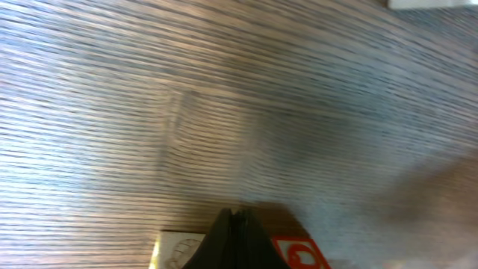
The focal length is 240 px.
the pale cube at x=175, y=250 L/R = left
distance, fingertips to the red-marked cube at x=303, y=253 (centimeters) = 6.3
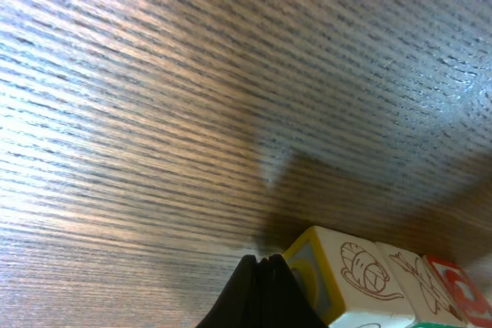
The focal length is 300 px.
the yellow-framed end cube at x=339, y=272 L/R = right
